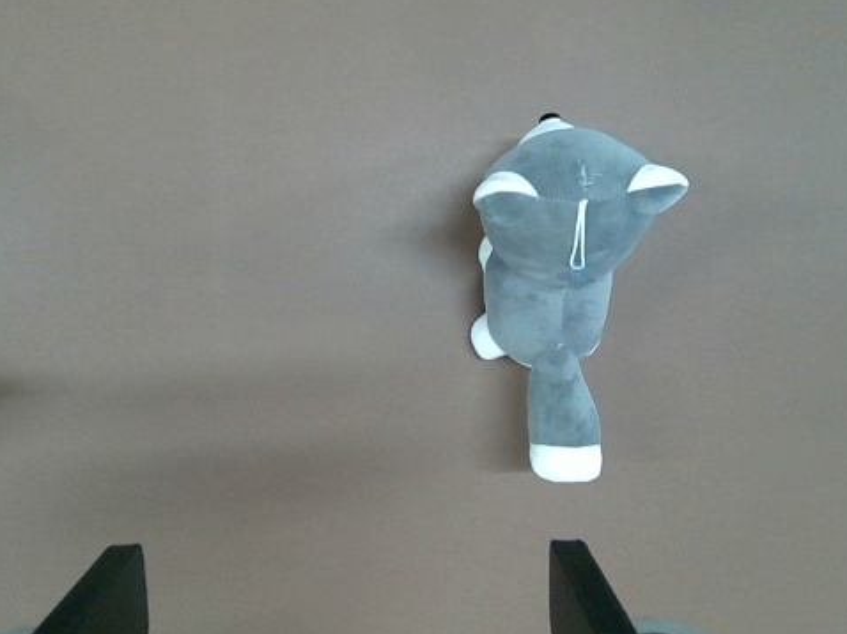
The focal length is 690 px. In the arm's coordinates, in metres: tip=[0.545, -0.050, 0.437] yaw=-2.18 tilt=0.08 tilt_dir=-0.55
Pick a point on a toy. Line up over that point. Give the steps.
Toy: at (569, 202)
Going straight down, the gripper lands at: (380, 353)
Gap right in the picture ≈ 0.127 m
Gap up in the picture ≈ 0.114 m
Picture right, in the arm's axes = (cos(yaw), sin(yaw)) = (cos(-2.18), sin(-2.18)) = (-0.572, -0.820)
Picture up, in the arm's axes = (-sin(yaw), cos(yaw)) = (0.820, -0.572)
Move = gap right × picture right + gap up × picture up = 0.127 × (-0.572, -0.820) + 0.114 × (0.820, -0.572) = (0.021, -0.169) m
New position = tip + move = (0.545, -0.050) + (0.021, -0.169) = (0.566, -0.219) m
Distance to move = √(0.021² + (-0.169)²) = 0.170 m
Lined up before the move (within 0.02 m)? 0.170 ≥ 0.02, so no
